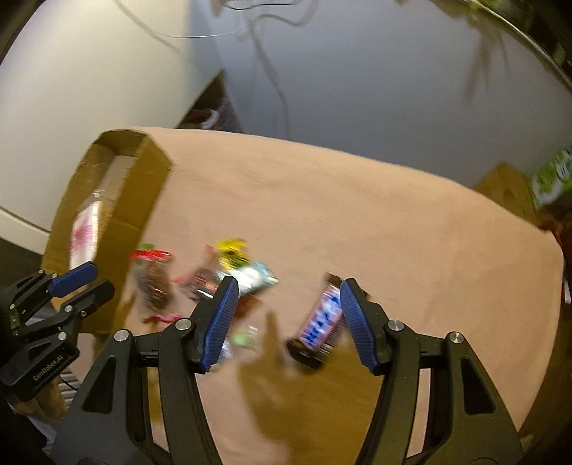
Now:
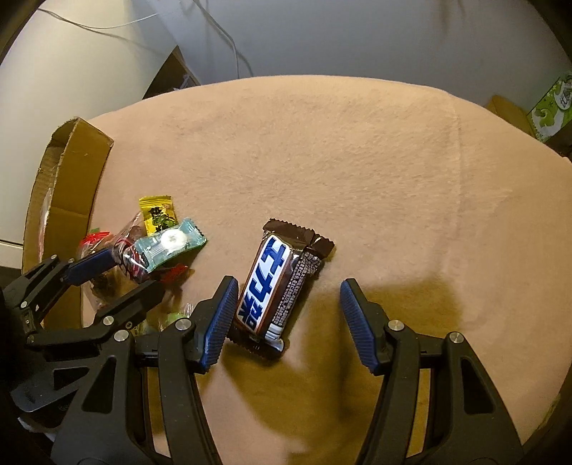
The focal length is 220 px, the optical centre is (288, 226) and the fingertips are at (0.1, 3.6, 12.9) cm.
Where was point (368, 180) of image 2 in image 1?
[393, 253]
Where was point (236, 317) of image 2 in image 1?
[299, 339]
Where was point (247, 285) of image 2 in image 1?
[310, 317]
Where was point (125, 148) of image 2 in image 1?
[189, 177]
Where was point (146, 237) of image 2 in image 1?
[220, 272]
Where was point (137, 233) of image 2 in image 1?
[216, 266]
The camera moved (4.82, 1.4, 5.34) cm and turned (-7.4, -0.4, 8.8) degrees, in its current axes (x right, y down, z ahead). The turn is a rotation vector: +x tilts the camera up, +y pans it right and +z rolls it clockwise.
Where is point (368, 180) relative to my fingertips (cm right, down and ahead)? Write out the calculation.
Match in image 1: (393, 253)
Lens distortion: too large to triangulate
Depth: about 12.4 cm
Right of the camera: about 4.8 cm
Down from the camera: about -2.7 cm
From the fingertips = (right, down, depth) - fingertips = (4.8, -2.7, 12.4) - (0.1, 3.6, 12.9) = (4.7, -6.3, -0.5) cm
Is that point where the fingertips would close? no
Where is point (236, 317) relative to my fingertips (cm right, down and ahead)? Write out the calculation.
Match in image 1: (299, 339)
Lens distortion: too large to triangulate
Depth: about 11.0 cm
Right of the camera: about -2.8 cm
Down from the camera: about 5.0 cm
From the fingertips = (right, down, depth) - fingertips = (-2.8, 5.0, 11.0) - (0.1, 3.6, 12.9) = (-2.9, 1.4, -1.9) cm
Is that point where the fingertips would close? maybe
